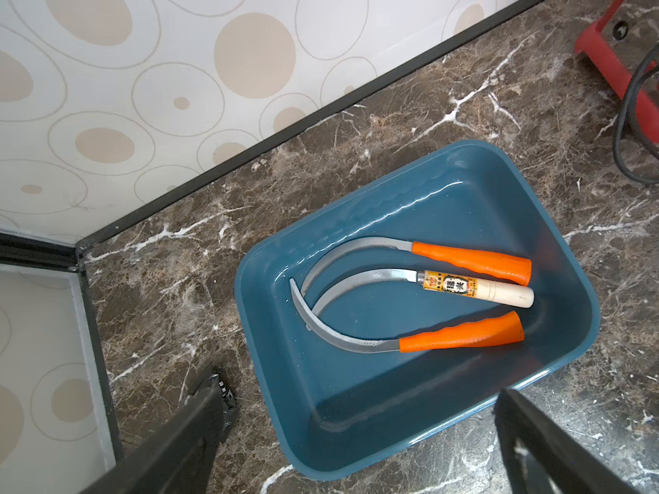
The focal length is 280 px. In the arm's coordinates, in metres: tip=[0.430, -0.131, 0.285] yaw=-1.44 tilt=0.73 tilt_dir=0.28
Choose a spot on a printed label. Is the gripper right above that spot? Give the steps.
Printed label: pixel (441, 282)
Going straight down, the gripper lands at: (387, 344)
Gap right in the image ≈ 0.069 m
Gap up in the image ≈ 0.071 m
Image right, in the arm's axes = (cos(yaw), sin(yaw)) = (cos(-1.44), sin(-1.44)) = (0.130, -0.991)
Image up, in the arm's axes = (-sin(yaw), cos(yaw)) = (0.991, 0.130)
Move = gap right × image right + gap up × image up = 0.069 × (0.130, -0.991) + 0.071 × (0.991, 0.130) = (0.079, -0.059) m
New position = tip + move = (0.430, -0.131) + (0.079, -0.059) = (0.509, -0.190) m
Distance to move = √(0.079² + (-0.059)²) = 0.099 m
Lined up (within 0.02 m)? 0.099 ≥ 0.02, so no
